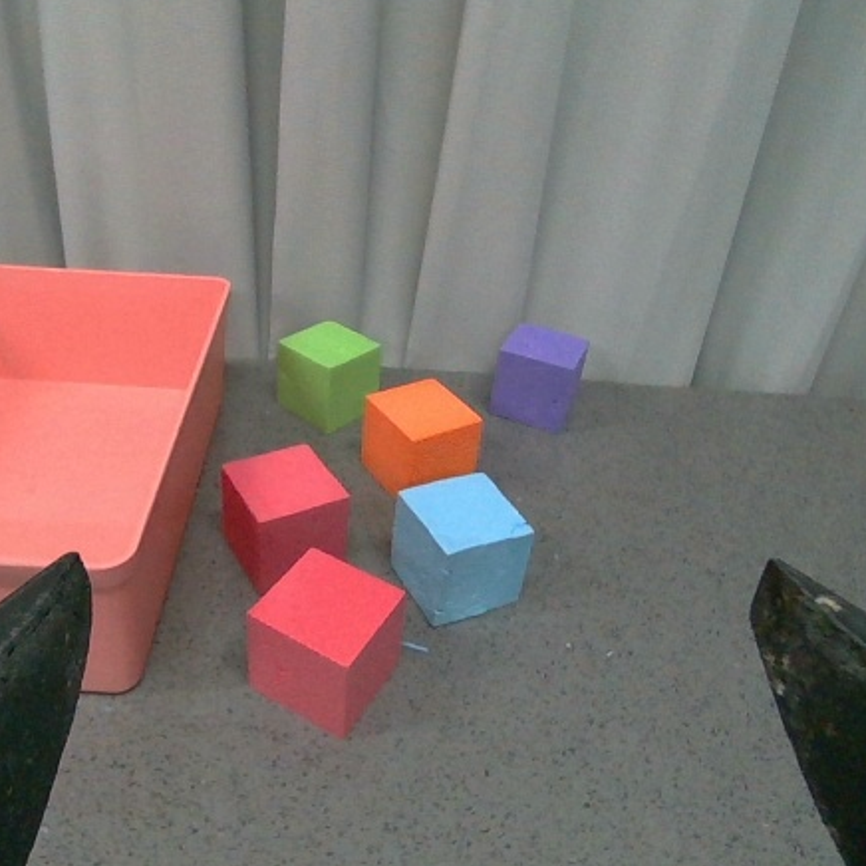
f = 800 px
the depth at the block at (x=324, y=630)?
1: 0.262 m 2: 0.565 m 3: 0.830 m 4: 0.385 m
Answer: 4
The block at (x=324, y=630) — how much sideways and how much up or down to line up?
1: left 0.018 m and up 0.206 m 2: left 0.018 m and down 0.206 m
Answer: 2
